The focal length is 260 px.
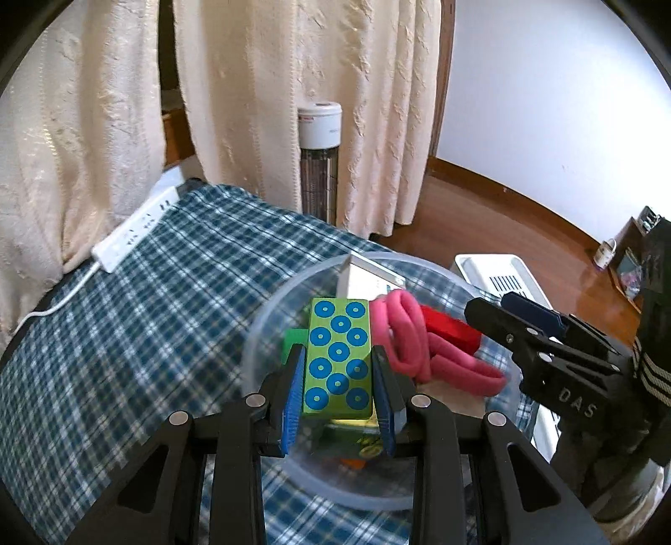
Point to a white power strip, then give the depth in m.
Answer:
(134,228), 0.308 m

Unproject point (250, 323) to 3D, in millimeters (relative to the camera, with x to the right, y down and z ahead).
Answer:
(-84, 37, 239)

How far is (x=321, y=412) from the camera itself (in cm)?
9.9

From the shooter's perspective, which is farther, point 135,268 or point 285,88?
point 285,88

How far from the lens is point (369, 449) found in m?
0.122

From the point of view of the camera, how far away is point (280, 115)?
0.394 metres

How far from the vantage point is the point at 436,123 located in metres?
1.824

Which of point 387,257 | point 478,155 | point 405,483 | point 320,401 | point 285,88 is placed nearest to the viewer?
point 320,401

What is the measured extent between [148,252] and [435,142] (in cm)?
242.8

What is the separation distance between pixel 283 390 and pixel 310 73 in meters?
0.790

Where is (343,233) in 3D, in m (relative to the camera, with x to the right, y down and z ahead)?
(0.009, -0.065, 0.329)

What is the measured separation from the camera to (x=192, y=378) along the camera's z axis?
196 millimetres

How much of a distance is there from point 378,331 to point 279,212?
0.844ft

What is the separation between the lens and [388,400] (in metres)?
0.080

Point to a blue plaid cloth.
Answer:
[146,314]

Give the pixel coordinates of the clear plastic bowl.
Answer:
[268, 335]

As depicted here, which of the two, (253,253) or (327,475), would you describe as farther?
(253,253)

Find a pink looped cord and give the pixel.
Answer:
(402, 335)

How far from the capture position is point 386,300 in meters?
0.199

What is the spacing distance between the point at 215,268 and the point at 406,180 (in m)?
1.235

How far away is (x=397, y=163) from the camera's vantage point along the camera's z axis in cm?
108.6
